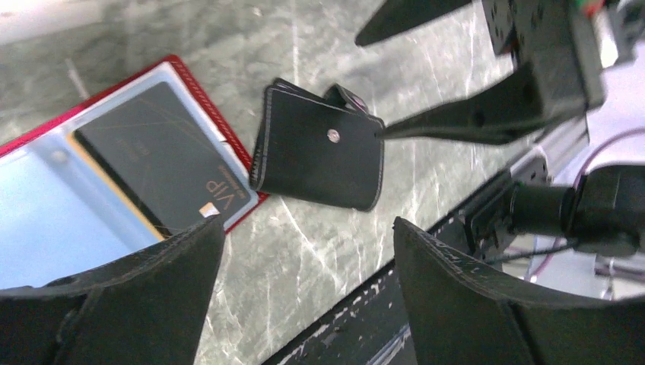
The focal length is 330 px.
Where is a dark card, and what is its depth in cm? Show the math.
Position in the image: (146, 142)
Edge pixels: (126, 196), (204, 134)
Apparent size = sqrt((204 - 126)^2 + (196 - 134)^2) = 100 px
Actual size: about 5.3 cm
Distance = focal length * actual size / apparent size = 330 * 5.3 / 100 = 17.5 cm
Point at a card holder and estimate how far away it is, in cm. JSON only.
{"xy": [319, 148], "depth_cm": 22.3}
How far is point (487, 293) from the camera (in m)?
0.07
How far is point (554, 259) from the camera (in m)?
0.50
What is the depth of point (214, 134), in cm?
19.9
